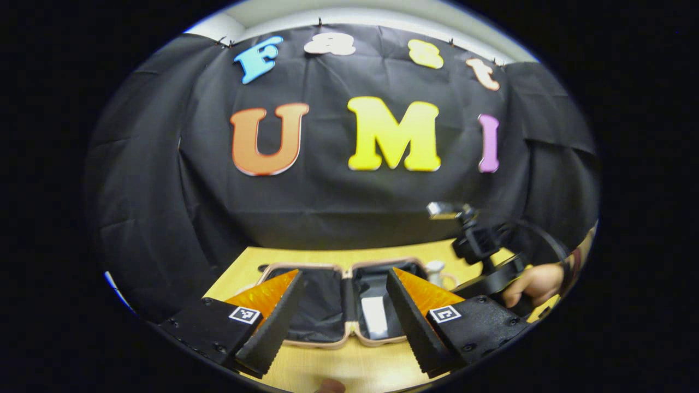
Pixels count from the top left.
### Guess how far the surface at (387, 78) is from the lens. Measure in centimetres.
49.4 cm.

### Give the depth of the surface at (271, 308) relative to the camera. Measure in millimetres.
77 mm.

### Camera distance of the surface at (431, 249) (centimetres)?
61.6 cm.

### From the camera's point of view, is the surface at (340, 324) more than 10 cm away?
Yep.

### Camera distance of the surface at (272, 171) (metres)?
0.549 m.

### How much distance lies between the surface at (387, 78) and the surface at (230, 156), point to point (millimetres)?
677 mm.

